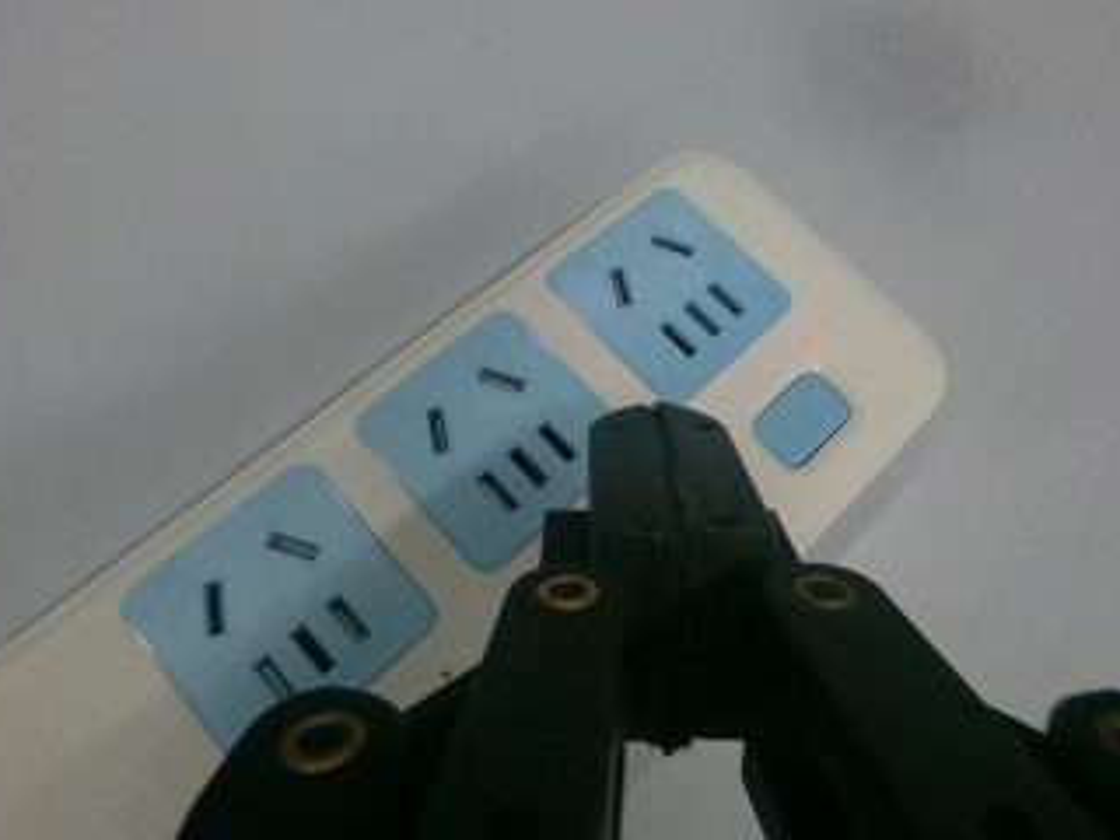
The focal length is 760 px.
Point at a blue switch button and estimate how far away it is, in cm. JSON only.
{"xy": [806, 414], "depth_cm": 13.3}
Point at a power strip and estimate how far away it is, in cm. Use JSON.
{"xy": [327, 579], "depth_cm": 11.4}
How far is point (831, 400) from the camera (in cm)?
13.5
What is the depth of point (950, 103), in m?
0.204
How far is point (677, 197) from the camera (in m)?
0.146
